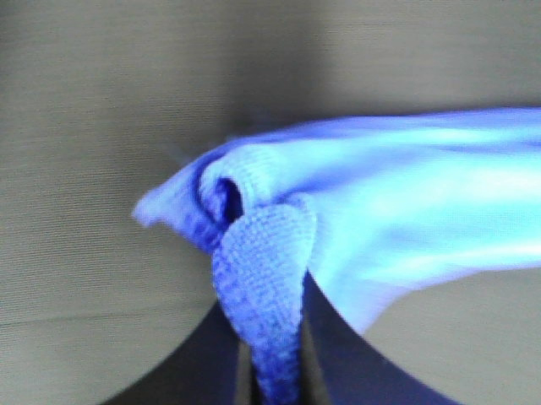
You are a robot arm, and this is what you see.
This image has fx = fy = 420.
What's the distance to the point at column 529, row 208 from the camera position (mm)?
257 millimetres.

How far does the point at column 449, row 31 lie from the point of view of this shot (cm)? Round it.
26 centimetres.

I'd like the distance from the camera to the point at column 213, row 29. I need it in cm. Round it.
23 centimetres.

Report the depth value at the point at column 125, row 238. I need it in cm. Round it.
24 centimetres.

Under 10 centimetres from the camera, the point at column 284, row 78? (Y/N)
N.

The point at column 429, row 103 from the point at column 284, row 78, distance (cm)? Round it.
9 centimetres.

